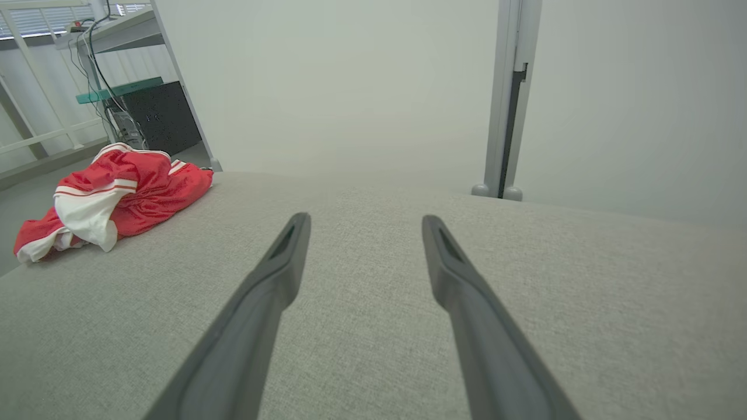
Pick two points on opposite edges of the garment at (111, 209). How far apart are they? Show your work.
Physical size ≈ 10.9 cm
Edges: (88, 166), (127, 237)
Size in pixels = √((127 - 88)² + (237 - 166)²) = 81 px
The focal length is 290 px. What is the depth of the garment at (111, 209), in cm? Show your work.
Distance from the camera = focal length × physical size / size in pixels = 290 × 10.9 / 81 = 39.0 cm
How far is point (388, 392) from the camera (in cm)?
18.3
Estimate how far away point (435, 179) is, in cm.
72.7
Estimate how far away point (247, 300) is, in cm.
7.0
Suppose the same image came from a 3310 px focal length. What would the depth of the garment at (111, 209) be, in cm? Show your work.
Distance from the camera = focal length × physical size / size in pixels = 3310 × 10.9 / 81 = 445.4 cm
